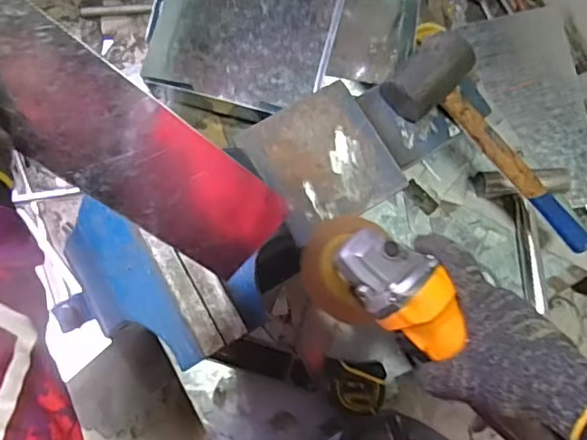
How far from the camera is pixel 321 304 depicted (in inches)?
21.73

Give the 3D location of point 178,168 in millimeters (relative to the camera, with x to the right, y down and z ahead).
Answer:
(-151, -67, 721)

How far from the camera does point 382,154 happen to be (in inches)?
25.93

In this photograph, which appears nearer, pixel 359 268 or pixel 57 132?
pixel 57 132

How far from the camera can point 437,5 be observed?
1.47 m

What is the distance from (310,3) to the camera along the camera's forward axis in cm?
79.8

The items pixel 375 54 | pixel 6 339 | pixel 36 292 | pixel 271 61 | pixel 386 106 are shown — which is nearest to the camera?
pixel 6 339

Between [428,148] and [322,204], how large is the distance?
0.15m

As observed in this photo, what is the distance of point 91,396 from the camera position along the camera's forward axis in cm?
127.2

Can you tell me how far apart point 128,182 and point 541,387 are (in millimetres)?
349

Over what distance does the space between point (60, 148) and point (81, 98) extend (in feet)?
0.15

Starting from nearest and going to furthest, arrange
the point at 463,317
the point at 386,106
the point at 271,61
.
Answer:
1. the point at 463,317
2. the point at 386,106
3. the point at 271,61

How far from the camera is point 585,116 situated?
1380mm

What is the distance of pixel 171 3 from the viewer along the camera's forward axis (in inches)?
30.40

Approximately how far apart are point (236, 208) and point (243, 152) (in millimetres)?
127

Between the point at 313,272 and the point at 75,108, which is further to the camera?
the point at 313,272

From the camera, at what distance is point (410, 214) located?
0.84 metres

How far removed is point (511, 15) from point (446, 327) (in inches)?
48.97

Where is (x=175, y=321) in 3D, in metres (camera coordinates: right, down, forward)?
(-0.120, 0.101, 0.572)

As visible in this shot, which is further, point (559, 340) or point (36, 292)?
point (559, 340)

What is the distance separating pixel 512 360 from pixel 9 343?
34.6 cm

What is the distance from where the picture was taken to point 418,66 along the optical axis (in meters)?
0.64

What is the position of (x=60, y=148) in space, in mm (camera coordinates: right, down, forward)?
(-185, -56, 432)
